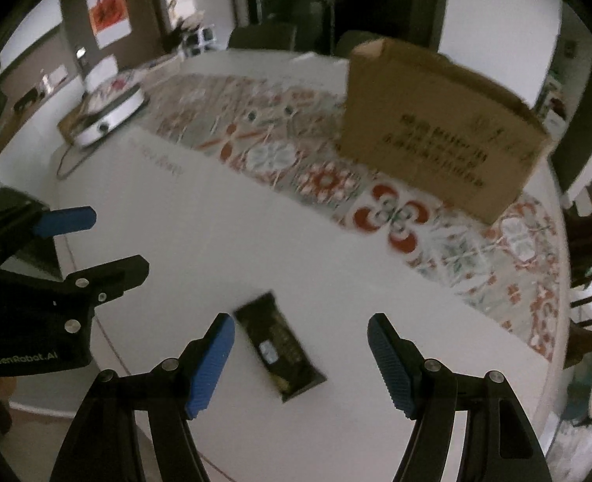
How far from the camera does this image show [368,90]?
0.681 ft

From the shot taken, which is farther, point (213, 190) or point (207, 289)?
point (213, 190)

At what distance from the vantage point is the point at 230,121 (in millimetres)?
383

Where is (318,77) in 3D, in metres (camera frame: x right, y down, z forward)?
(0.052, -0.398, 0.488)

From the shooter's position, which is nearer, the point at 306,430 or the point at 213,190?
the point at 306,430

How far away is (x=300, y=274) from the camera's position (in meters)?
0.221

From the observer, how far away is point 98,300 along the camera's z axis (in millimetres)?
83

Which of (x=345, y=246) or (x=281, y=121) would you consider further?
(x=281, y=121)

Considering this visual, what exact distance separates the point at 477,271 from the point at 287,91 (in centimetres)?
47.0

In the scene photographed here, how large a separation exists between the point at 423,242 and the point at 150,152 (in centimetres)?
44.9

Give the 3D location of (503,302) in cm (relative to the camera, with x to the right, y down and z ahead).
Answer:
(22.9, 6.5, 18.6)

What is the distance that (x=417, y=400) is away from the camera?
0.059 metres

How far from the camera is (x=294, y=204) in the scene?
0.875ft

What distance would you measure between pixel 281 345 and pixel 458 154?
254 mm

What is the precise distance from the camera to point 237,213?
26.4 cm

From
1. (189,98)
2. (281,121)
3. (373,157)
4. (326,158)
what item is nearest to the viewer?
(373,157)

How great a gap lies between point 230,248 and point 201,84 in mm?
567

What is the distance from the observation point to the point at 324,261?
22.6 centimetres

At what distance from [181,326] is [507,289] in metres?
0.349

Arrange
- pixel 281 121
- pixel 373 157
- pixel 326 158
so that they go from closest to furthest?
pixel 373 157 → pixel 326 158 → pixel 281 121

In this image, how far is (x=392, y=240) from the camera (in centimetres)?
23.6

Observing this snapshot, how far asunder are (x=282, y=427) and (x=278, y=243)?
0.170 m

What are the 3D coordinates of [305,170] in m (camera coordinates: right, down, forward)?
(0.012, -0.088, 0.295)
